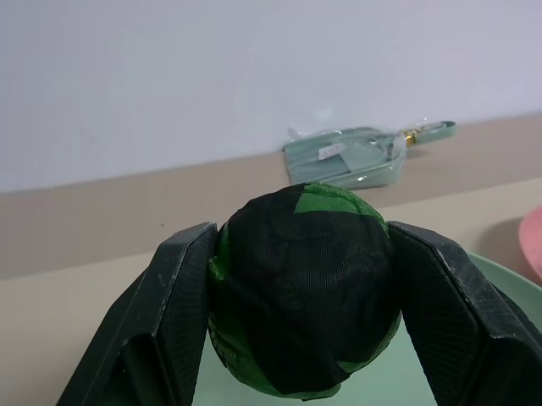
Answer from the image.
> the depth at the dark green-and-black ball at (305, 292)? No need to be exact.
It's roughly 3 inches from the lens.
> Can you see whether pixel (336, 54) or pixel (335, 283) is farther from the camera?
Pixel (336, 54), I'd say.
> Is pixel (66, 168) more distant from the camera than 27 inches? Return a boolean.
False
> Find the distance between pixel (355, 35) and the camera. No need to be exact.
It's about 17 inches away.
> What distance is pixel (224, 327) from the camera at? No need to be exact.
It's roughly 3 inches from the lens.
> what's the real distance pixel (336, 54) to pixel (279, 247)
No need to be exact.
Roughly 17 inches in a straight line.
